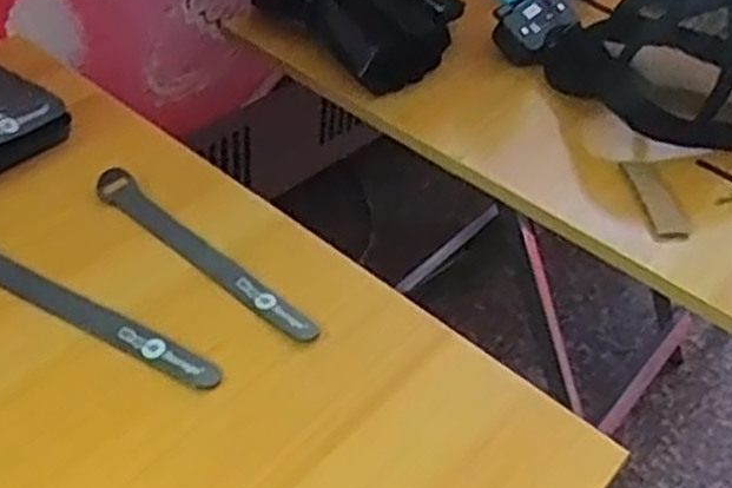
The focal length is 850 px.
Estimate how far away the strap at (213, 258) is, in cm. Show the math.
Endpoints: (99, 176), (318, 337)
Actual size ≈ 17.4 cm
Size in the image = sqrt((318 - 99)^2 + (337 - 176)^2) = 272 px
Depth = focal length * actual size / size in the image = 850 * 17.4 / 272 = 54.4 cm
